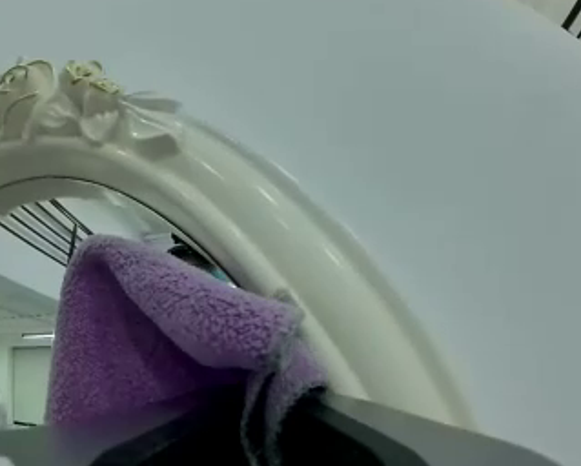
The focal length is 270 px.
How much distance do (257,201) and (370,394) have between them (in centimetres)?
8.6

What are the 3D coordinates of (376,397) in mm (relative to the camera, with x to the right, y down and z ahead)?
(30, 56, 84)

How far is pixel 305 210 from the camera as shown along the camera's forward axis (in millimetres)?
116

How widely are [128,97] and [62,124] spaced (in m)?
0.045

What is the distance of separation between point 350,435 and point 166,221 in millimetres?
120

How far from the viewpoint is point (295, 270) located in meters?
0.103

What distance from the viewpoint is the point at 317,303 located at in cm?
9.8

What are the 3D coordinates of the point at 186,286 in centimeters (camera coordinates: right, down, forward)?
(-3.5, 1.8, 8.9)

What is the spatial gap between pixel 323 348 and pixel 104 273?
0.292ft

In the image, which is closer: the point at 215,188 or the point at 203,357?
the point at 203,357

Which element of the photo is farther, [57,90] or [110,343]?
[57,90]

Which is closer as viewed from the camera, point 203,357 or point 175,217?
point 203,357

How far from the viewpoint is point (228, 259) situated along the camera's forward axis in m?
0.108

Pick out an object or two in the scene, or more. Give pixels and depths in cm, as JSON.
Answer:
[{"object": "cloth", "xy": [150, 343], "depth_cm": 8.9}]

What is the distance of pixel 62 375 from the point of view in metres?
0.077

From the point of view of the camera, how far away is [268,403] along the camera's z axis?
81 mm

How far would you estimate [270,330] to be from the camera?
79mm

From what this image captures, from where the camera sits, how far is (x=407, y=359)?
0.090m
